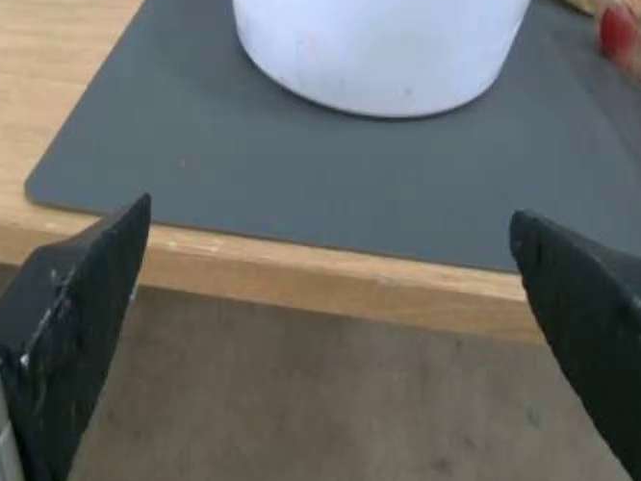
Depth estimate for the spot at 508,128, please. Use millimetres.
The spot at 508,128 is at a depth of 283 millimeters.

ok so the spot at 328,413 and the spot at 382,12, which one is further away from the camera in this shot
Out of the spot at 328,413 and the spot at 382,12, the one further from the camera is the spot at 328,413.

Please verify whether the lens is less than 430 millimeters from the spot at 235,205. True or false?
true

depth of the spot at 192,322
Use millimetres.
The spot at 192,322 is at a depth of 1155 millimeters.

